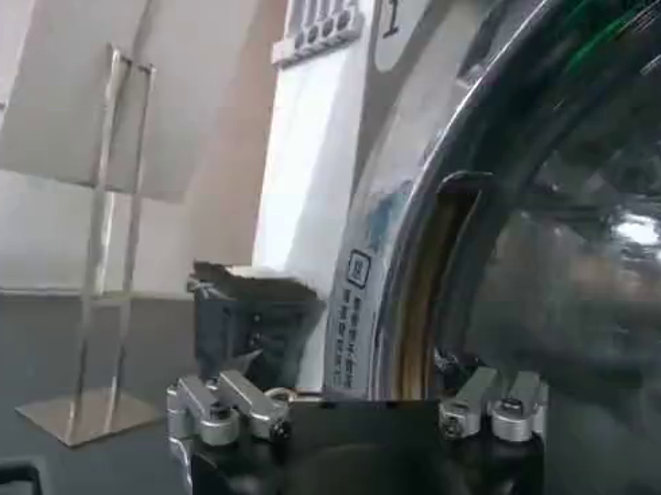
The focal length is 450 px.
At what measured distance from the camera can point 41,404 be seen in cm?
122.2

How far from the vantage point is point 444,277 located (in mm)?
280

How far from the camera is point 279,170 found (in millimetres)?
1786

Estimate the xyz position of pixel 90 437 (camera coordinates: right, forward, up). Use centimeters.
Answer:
(-60.1, 110.0, -47.6)

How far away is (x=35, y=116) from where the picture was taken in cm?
101.1

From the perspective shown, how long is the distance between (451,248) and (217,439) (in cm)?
19.3

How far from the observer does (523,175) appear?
26.1cm

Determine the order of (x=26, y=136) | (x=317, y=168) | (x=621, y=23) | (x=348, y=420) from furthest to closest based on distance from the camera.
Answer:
(x=317, y=168), (x=26, y=136), (x=621, y=23), (x=348, y=420)

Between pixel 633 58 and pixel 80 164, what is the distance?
1.19 meters

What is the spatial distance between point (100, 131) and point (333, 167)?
0.74m

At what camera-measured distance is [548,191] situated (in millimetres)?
259

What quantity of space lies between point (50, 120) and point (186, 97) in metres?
0.37

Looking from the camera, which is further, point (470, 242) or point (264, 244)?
point (264, 244)

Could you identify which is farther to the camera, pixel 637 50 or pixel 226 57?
pixel 226 57

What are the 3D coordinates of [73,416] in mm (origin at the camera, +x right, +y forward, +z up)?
(-688, 1175, -451)

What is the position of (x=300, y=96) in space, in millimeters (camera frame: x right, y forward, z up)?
(-115, 1738, 585)

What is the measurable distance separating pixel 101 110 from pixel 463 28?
42.83 inches

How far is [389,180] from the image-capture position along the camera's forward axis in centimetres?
29.1

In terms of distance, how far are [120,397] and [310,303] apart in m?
0.67

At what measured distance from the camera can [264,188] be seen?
185.3 cm

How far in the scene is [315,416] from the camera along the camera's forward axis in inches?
5.57

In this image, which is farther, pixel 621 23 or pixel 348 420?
pixel 621 23

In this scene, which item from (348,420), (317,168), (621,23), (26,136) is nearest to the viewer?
(348,420)
